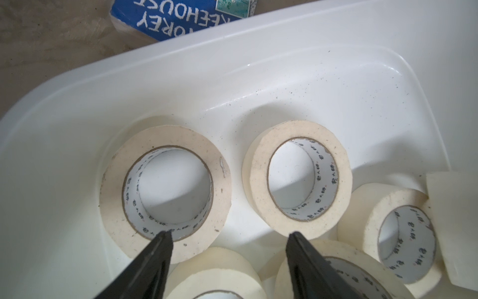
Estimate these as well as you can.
For alignment with the art tape roll at pixel (132, 226), the direction of travel is left.
With respect to the fingers, the cream masking-tape roll at pixel (218, 271) is located on the left.
The approach depth from the fingertips to the art tape roll at pixel (132, 226) is about 3.7 centimeters.
